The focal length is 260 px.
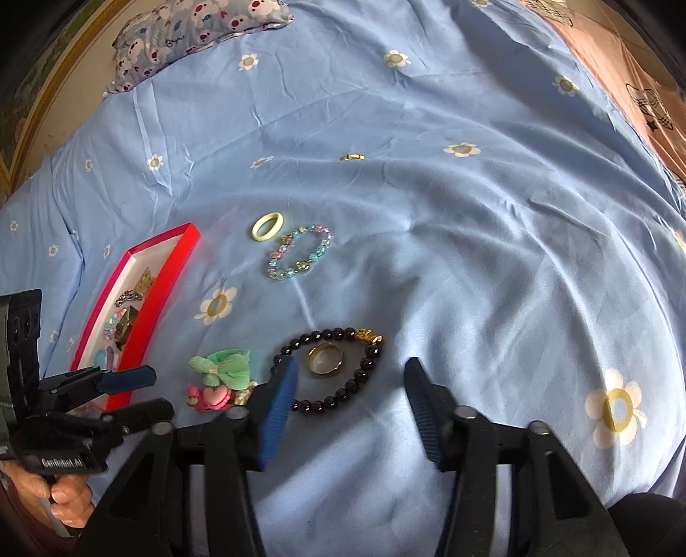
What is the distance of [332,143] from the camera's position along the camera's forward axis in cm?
36.3

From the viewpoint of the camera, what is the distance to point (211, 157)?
467mm

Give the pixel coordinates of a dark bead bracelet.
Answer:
(365,367)

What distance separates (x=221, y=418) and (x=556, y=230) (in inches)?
9.48

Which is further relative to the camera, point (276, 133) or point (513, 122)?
point (276, 133)

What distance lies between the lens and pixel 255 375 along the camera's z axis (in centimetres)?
16.3

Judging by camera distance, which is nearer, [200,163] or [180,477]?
[180,477]

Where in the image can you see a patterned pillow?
(193, 34)

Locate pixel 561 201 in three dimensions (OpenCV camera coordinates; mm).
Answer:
(188, -81, 165)

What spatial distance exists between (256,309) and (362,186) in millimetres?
161

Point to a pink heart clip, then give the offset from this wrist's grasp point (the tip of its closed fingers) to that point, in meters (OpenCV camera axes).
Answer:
(212, 398), offset (-0.091, 0.032, 0.018)

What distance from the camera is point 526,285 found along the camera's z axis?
13.7 cm

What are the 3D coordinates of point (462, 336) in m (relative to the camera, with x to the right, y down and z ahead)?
(0.063, 0.023, 0.136)

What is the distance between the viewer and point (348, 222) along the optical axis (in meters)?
0.232

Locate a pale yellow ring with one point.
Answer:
(267, 225)

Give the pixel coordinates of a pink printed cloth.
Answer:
[622,64]

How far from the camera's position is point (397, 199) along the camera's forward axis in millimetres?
229

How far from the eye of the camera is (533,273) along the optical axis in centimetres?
13.9

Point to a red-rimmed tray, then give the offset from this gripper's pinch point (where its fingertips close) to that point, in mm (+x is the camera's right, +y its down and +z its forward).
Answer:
(169, 274), offset (-231, -61, 151)

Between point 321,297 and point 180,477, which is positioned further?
point 321,297

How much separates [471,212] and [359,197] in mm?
109

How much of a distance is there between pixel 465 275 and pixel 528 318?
0.050 meters

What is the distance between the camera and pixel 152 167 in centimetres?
45.1
